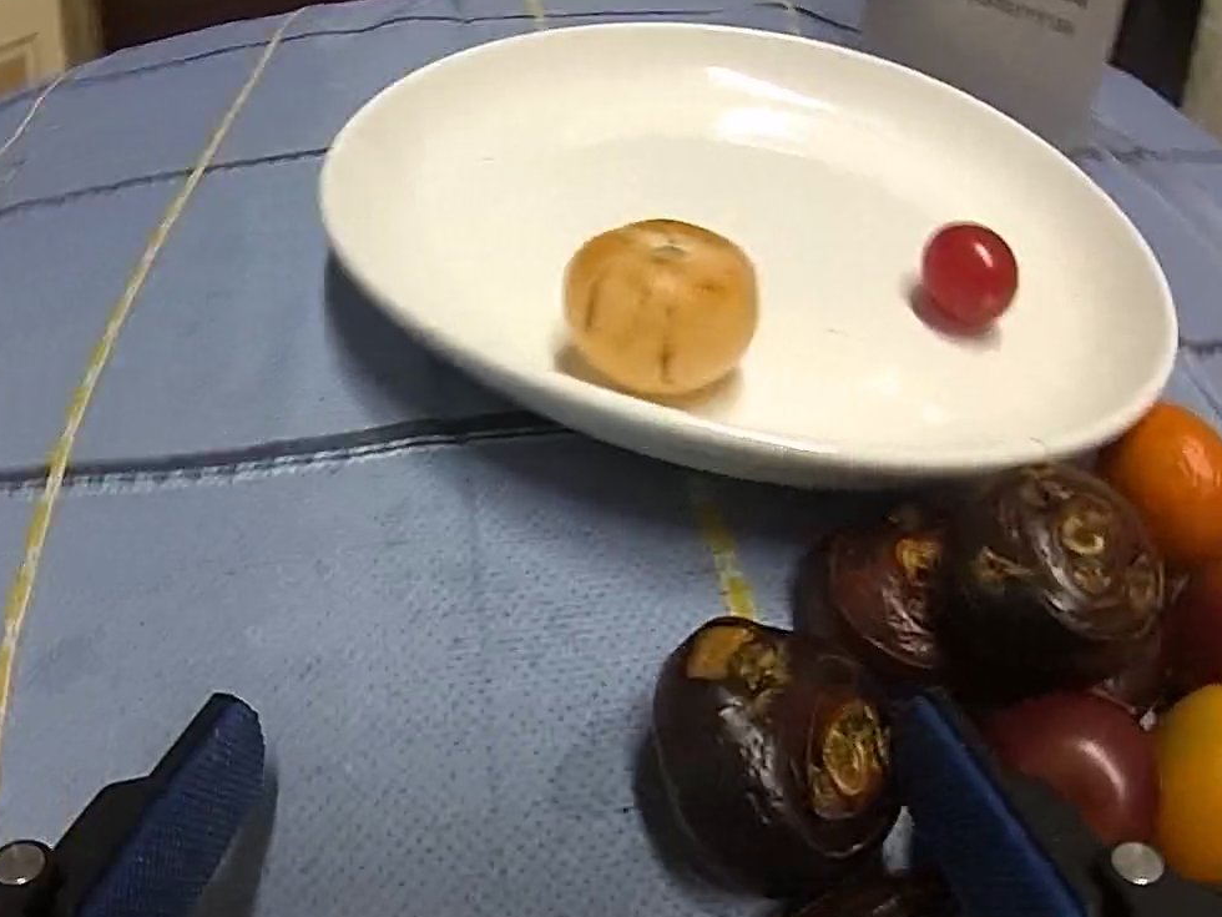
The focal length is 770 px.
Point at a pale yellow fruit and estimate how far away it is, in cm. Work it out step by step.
Location: (656, 296)
Edge pixels: (565, 308), (757, 308)
Size in pixels = 757 − 565 = 192 px
Actual size ≈ 4.0 cm
Distance from the camera = focal length × actual size ÷ size in pixels = 770 × 4.0 ÷ 192 = 16.0 cm
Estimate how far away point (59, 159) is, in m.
0.29
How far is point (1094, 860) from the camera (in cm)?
6.3
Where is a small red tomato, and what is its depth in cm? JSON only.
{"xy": [968, 262], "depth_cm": 17.9}
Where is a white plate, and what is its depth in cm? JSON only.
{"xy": [461, 189], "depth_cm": 23.0}
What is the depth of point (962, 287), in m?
0.18
